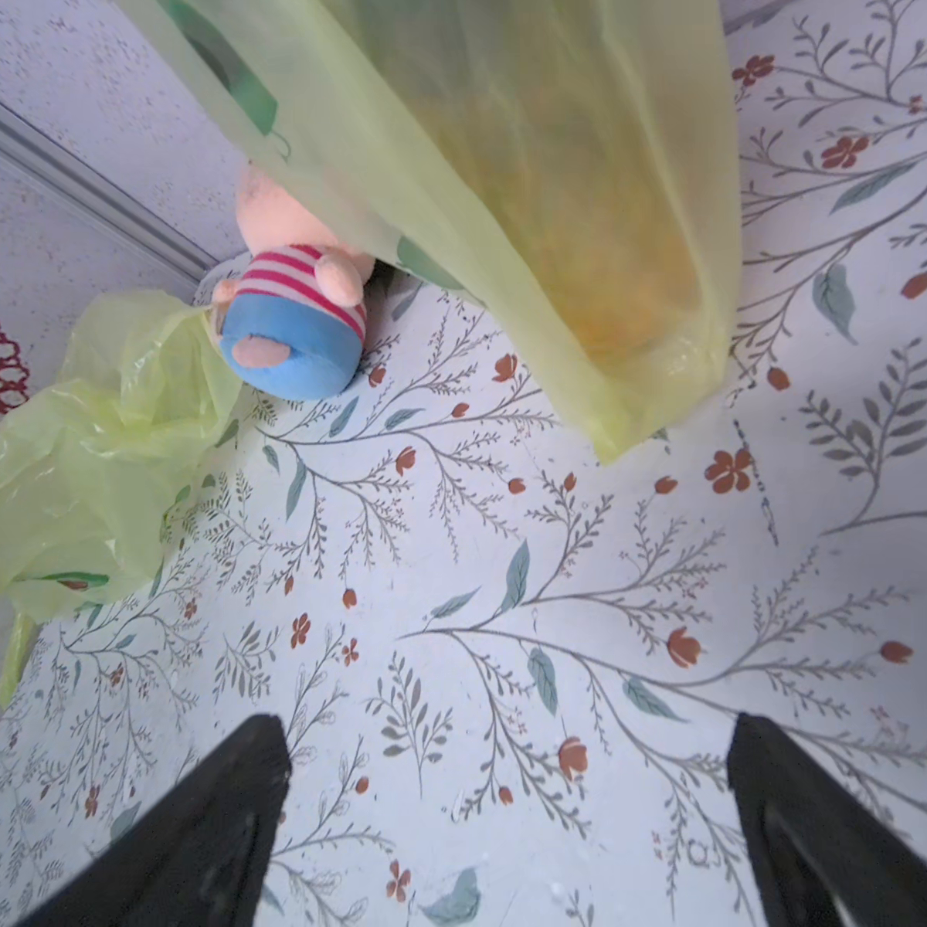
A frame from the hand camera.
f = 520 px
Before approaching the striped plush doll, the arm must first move 0.128 m left and 0.022 m up.
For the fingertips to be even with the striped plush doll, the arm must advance 0.237 m.
